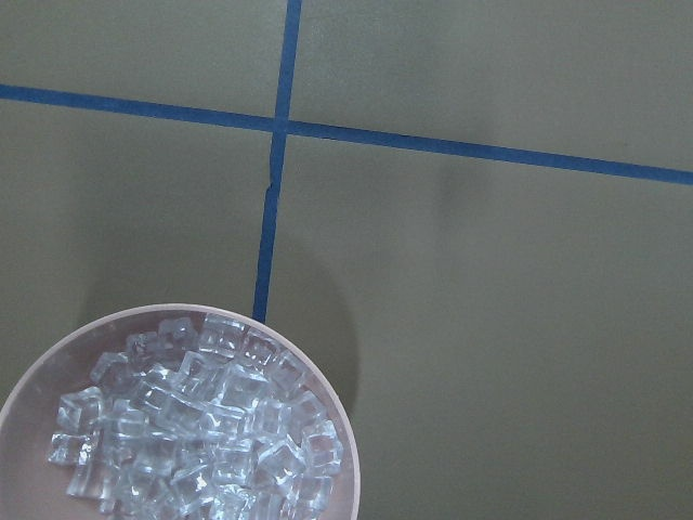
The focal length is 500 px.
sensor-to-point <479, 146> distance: 37.6cm
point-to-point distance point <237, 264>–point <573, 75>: 29.0cm
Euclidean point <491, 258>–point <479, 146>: 8.4cm
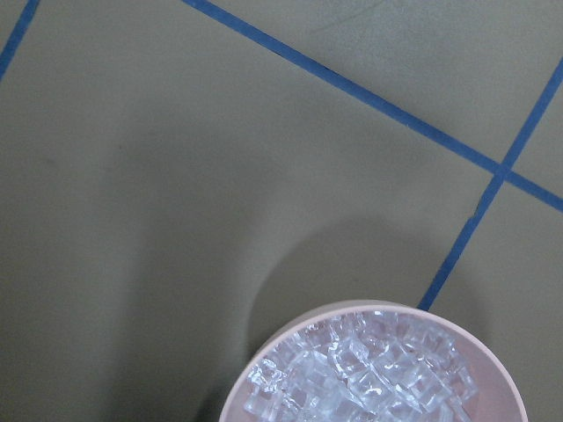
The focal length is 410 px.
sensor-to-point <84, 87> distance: 33.3cm
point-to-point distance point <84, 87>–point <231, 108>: 12.1cm
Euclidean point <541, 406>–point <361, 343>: 19.5cm
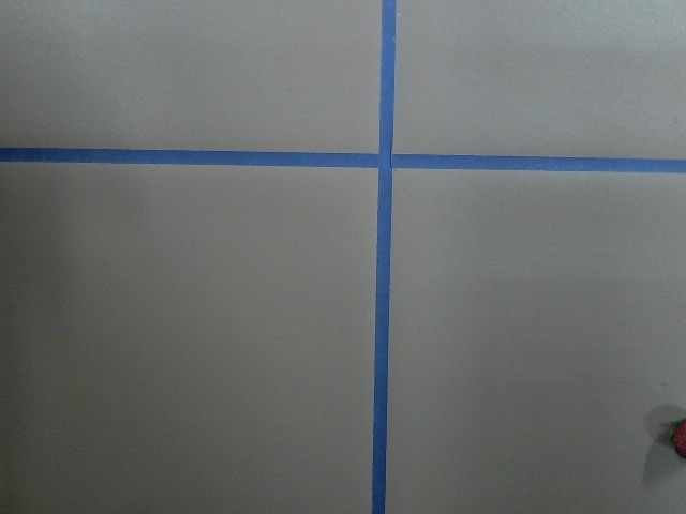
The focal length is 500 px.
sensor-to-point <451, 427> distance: 36.0cm
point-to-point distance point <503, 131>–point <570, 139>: 4.8cm
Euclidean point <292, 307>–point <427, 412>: 12.3cm
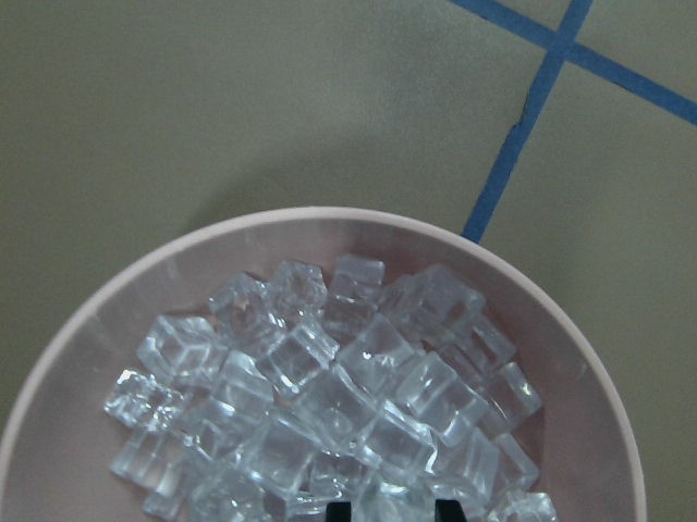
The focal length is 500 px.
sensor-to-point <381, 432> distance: 18.9cm
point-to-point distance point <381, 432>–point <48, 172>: 19.7cm
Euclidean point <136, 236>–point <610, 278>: 23.7cm
